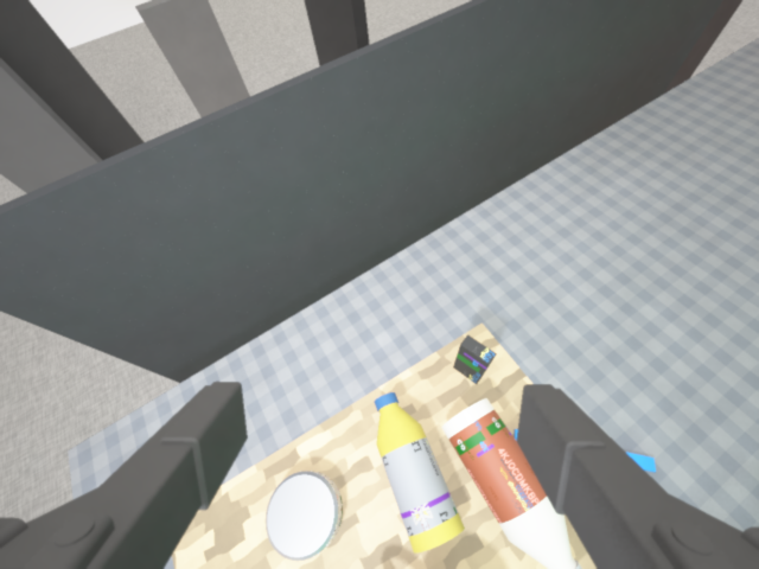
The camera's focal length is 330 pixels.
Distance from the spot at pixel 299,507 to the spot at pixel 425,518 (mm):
144 millimeters
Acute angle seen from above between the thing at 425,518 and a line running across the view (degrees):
69 degrees
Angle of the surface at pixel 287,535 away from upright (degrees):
90 degrees
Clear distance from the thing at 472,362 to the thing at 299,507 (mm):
215 millimeters
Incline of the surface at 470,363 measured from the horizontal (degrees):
90 degrees
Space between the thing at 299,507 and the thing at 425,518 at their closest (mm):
63 millimeters
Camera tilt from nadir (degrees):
31 degrees
